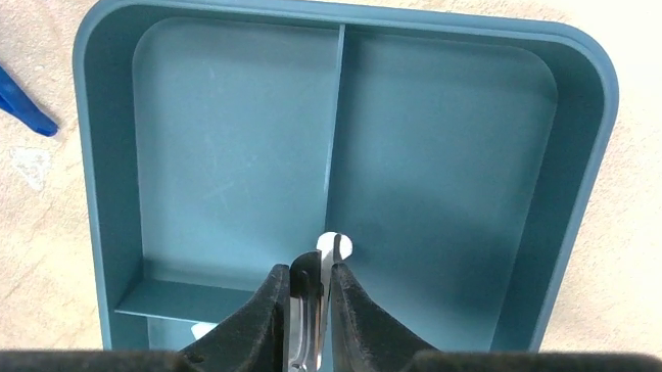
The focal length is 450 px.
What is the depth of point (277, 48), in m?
0.147
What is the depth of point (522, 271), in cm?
16.0
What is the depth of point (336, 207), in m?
0.166
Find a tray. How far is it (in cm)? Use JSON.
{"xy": [290, 120], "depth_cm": 15.6}
